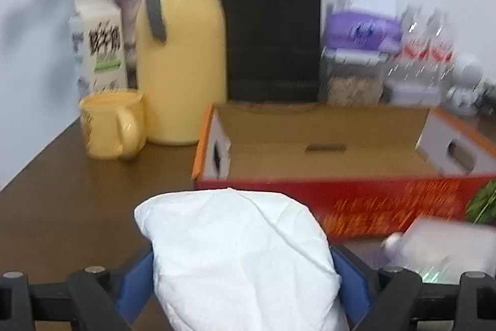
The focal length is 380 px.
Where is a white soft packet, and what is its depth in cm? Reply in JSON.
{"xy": [243, 266], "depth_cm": 12.9}
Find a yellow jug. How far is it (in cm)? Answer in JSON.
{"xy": [183, 64], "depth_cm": 52.0}
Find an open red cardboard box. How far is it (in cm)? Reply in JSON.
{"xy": [350, 210], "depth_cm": 31.9}
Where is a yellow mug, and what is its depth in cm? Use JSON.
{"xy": [112, 124], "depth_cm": 49.4}
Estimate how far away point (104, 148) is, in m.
0.51
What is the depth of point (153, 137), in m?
0.57
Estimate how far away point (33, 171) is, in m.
0.48
